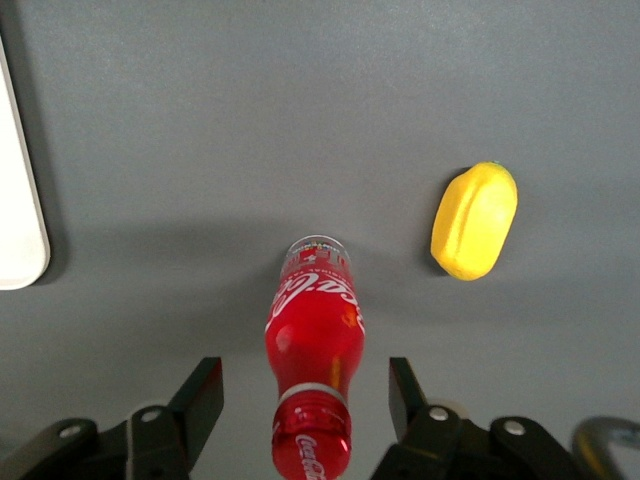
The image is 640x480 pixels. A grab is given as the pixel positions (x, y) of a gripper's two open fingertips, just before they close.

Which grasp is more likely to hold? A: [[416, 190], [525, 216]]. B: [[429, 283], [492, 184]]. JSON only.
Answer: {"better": "A", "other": "finger_hits_object"}

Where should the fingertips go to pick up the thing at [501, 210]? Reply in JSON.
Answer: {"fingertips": [[422, 262], [522, 186]]}

